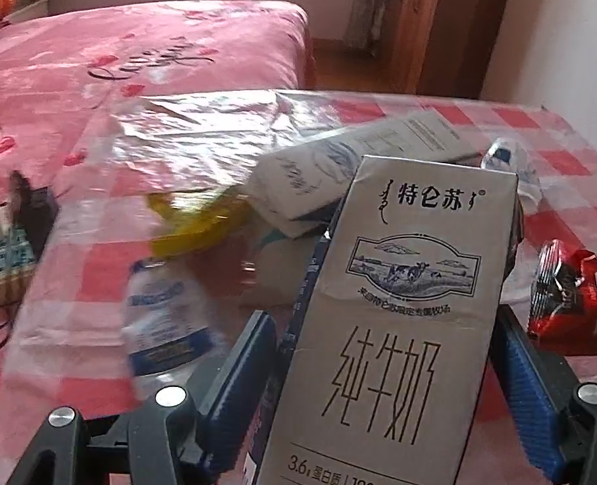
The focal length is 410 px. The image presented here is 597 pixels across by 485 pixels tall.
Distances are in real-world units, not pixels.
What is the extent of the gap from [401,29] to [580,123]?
114.1 cm

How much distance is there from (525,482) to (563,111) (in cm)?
123.0

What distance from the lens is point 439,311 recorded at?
3.94 inches

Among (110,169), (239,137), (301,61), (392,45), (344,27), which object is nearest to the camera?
(110,169)

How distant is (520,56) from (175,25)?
1.231 meters

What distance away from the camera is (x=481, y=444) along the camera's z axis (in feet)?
0.565

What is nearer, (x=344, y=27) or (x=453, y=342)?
(x=453, y=342)

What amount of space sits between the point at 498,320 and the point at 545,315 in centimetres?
8.3

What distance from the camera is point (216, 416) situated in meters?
0.081

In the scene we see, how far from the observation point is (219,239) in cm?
23.5

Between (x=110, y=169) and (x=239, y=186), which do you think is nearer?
(x=239, y=186)

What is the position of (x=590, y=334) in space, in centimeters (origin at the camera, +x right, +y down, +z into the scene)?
(13.0, 4.6, 14.5)

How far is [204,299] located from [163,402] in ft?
0.451

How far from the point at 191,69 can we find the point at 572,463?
2.788ft

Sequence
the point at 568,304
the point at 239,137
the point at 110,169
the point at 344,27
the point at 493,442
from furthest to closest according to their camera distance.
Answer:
the point at 344,27, the point at 239,137, the point at 110,169, the point at 493,442, the point at 568,304

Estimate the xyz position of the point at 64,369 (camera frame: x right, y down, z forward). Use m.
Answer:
(-0.139, 0.074, 0.198)

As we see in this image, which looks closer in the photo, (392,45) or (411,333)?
(411,333)

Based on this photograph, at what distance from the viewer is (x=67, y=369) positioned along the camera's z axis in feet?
0.652

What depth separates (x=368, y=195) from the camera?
0.120m

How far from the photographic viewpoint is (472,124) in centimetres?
44.3

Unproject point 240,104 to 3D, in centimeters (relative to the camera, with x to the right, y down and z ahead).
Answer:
(-7.1, -15.6, 44.4)

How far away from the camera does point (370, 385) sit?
0.098 metres

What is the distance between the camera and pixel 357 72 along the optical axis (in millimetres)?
2148
